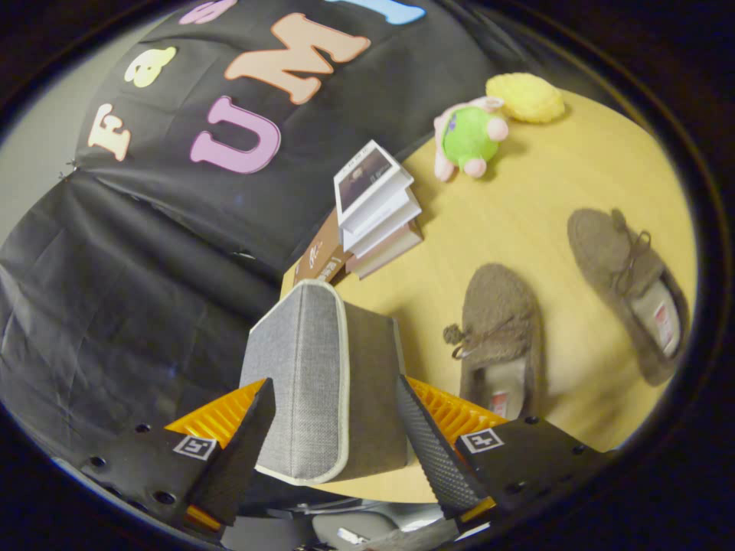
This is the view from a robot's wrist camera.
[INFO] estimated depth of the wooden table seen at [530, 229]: 29.4 cm.
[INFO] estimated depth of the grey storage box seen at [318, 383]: 20.9 cm.
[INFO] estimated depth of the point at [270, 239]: 99.0 cm.
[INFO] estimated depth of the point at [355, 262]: 51.3 cm.
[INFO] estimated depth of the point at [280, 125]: 63.9 cm.
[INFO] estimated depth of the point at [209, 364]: 66.4 cm.
